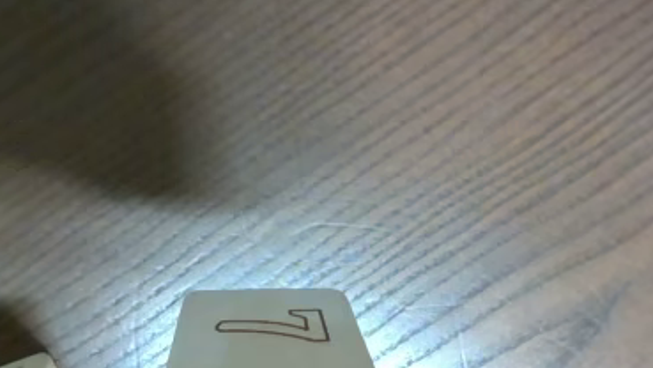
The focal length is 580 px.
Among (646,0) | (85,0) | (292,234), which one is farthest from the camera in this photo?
(646,0)

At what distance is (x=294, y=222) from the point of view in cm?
16.8

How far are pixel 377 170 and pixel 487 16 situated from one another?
55mm

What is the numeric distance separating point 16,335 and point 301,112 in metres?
0.102

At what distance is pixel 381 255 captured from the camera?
0.176 metres

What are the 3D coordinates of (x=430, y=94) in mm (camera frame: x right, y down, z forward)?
(30, -26, 175)

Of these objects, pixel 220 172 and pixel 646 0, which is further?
pixel 646 0

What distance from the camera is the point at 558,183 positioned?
0.621 feet

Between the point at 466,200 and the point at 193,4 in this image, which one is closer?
the point at 193,4

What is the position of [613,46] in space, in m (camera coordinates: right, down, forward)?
(0.087, -0.042, 0.189)

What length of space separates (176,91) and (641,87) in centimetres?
14.4

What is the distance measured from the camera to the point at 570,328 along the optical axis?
0.645 ft

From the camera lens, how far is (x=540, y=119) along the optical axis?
0.607ft

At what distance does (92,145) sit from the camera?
0.494 ft

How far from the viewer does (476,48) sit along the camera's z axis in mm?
177

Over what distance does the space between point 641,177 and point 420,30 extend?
89 millimetres

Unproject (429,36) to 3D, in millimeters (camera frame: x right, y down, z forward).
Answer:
(29, -42, 173)

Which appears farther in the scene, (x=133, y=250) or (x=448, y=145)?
(x=448, y=145)

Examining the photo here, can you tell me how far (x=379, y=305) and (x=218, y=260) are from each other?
52 millimetres

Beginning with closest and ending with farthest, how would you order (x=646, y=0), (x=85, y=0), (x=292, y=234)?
(x=85, y=0), (x=292, y=234), (x=646, y=0)

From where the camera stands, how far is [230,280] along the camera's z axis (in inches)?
6.48

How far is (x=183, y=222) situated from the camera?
15.9 centimetres
